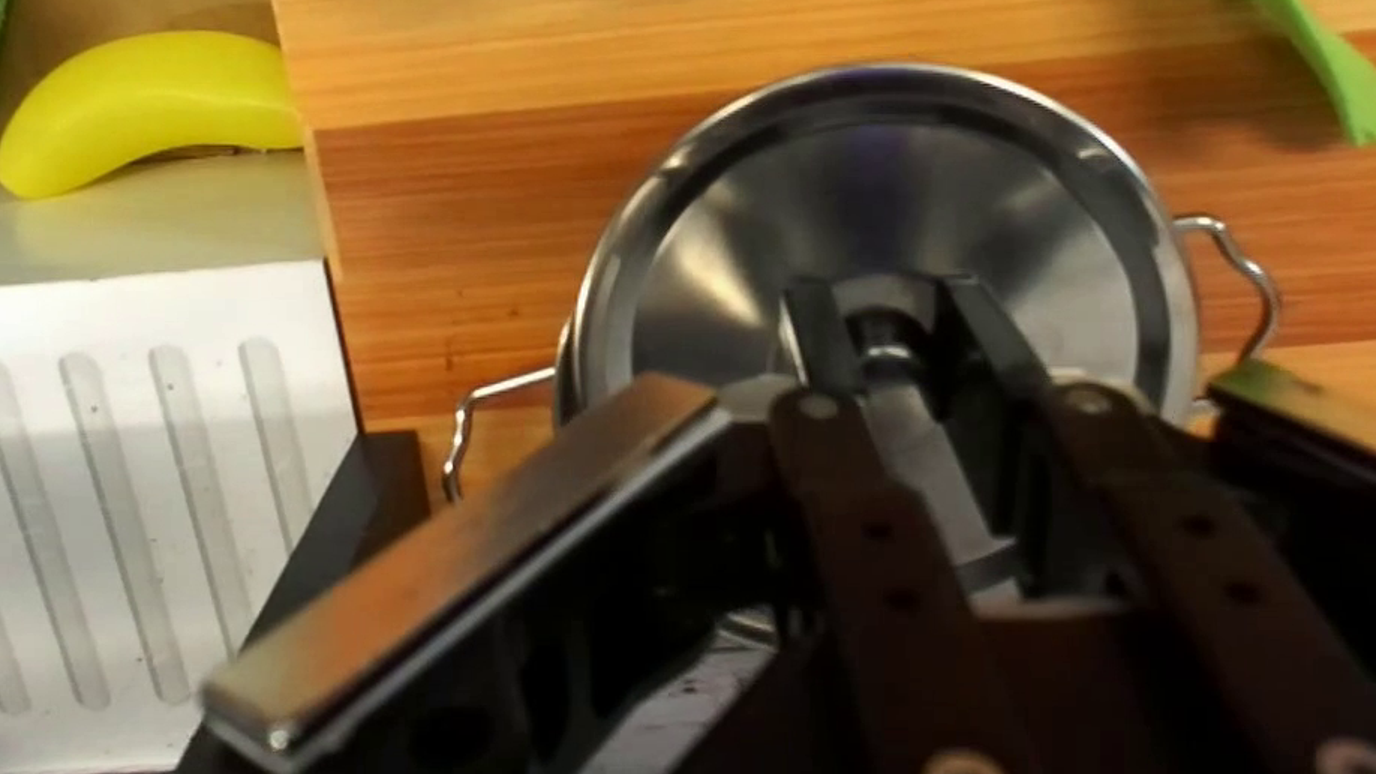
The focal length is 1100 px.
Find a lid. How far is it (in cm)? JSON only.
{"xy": [873, 176], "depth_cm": 17.2}
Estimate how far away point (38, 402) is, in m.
0.221
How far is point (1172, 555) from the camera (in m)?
0.090
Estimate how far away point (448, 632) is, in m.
0.089
